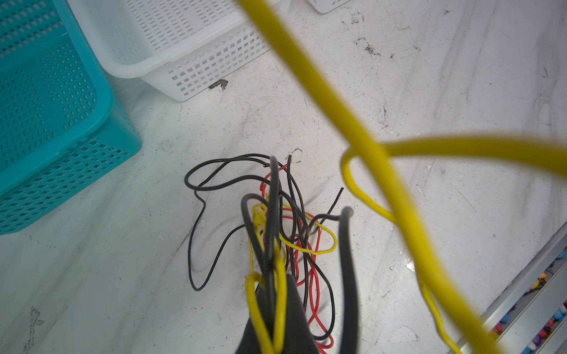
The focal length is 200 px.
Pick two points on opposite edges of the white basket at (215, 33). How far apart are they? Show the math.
Actual size: about 21.5 cm
Opposite edges: (93, 50), (267, 50)
Size in pixels = 267 - 93 = 174 px
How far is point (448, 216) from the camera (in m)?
0.248
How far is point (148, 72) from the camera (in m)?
0.203
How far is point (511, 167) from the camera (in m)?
0.261
